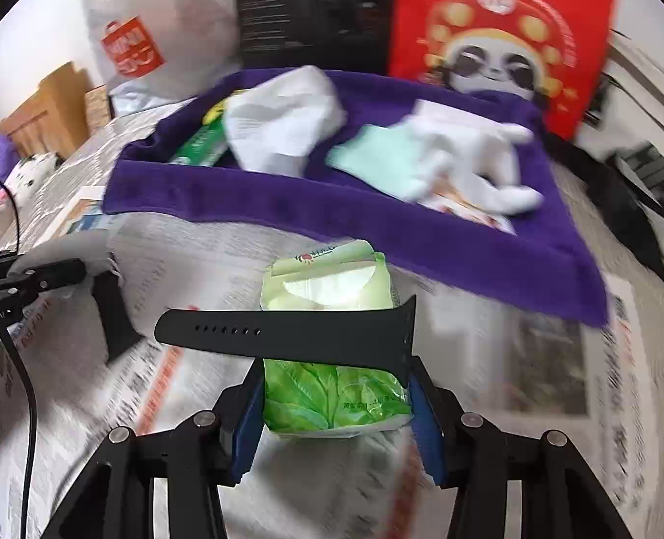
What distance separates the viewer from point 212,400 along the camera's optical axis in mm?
122

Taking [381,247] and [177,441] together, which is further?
[381,247]

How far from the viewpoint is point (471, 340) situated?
13.7cm

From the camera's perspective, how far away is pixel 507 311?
0.477 ft

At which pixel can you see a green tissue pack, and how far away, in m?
(332, 392), 0.094 m

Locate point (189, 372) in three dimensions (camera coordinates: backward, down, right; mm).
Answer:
(-130, 50, -71)

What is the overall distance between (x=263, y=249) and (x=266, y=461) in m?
0.116

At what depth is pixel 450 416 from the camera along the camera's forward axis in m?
0.072

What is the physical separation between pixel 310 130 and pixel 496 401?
0.210 meters

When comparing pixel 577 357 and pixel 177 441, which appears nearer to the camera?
pixel 177 441

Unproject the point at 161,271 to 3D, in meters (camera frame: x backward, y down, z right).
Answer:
(-0.167, 0.000, -0.108)

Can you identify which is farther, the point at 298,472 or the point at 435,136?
the point at 435,136

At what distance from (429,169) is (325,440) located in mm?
165

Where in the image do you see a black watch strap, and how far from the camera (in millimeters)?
[293,334], 107 millimeters

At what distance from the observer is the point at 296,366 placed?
0.100 meters

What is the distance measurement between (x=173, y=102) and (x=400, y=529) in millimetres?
513

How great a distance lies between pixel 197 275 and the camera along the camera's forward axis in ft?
0.538

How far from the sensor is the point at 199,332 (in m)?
0.121

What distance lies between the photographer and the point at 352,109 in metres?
0.274
